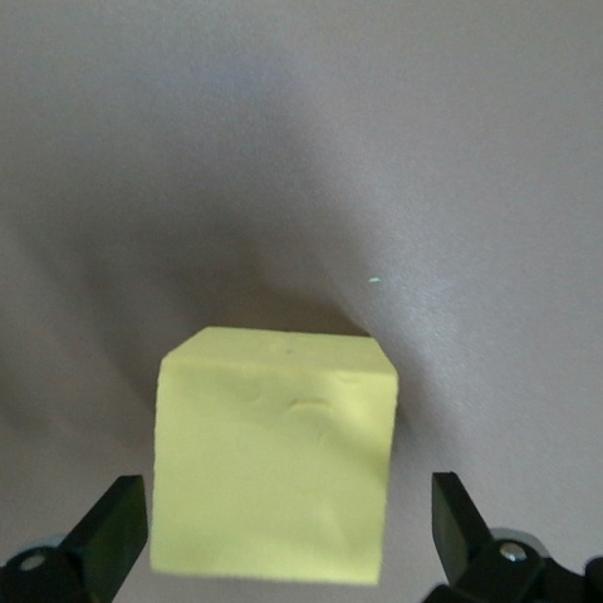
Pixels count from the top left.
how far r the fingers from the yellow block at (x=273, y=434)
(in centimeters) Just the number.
5
